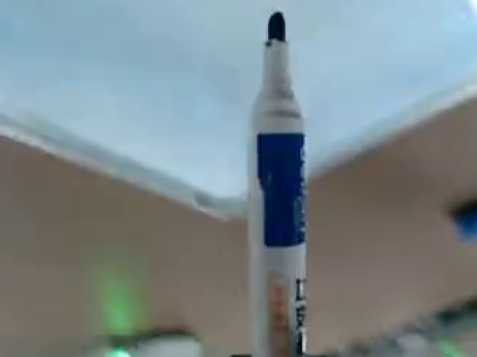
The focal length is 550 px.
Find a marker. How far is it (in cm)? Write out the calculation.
Pixel: (277, 124)
Endpoints: (250, 274), (304, 273)
Span in the image = √((304 − 250)² + (274 − 273)²) = 54 px
Real span ≈ 1.3 cm
Depth = focal length × real span ÷ span in the image = 550 × 1.3 ÷ 54 = 13.2 cm
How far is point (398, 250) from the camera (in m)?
0.80
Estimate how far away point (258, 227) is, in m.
0.14
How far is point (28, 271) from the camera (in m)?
0.51
